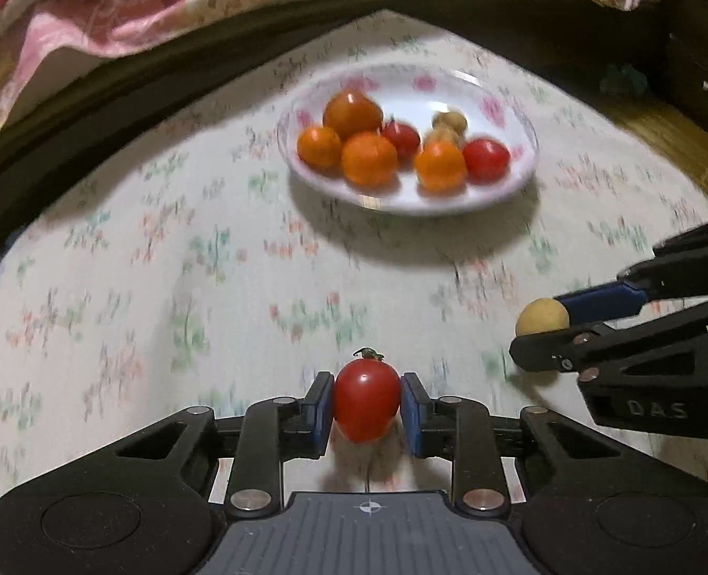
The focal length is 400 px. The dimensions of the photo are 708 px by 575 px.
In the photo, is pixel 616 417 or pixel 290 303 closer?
pixel 616 417

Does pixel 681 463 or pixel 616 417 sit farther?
pixel 681 463

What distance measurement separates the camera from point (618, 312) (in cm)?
14.6

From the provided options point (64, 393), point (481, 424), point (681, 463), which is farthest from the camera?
point (64, 393)

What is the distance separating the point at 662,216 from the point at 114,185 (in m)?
0.457

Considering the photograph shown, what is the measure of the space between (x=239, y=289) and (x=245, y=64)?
25.1cm

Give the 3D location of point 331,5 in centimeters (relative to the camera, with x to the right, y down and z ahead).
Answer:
(-2.8, -30.7, 35.1)

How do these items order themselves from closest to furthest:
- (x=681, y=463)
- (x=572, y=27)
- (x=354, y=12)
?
(x=681, y=463)
(x=354, y=12)
(x=572, y=27)

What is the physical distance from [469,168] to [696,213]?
8.92 inches

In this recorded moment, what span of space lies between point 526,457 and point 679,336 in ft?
0.203

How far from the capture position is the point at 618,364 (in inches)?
3.94

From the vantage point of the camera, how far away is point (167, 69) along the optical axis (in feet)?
0.970

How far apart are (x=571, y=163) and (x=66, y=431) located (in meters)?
0.404

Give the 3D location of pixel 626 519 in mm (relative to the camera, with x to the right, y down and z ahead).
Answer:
(44, 38, 45)

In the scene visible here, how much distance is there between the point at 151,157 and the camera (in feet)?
0.988

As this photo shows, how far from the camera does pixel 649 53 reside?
87.9 centimetres

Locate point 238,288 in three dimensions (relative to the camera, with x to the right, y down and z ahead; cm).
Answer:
(-6.7, 0.0, 22.5)

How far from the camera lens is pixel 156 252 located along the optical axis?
22.9 cm

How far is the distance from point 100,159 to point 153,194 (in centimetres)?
10.1

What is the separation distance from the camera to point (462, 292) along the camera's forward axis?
8.57 inches

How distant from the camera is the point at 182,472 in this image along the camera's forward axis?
0.067 m

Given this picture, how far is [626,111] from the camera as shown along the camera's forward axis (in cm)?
88.3
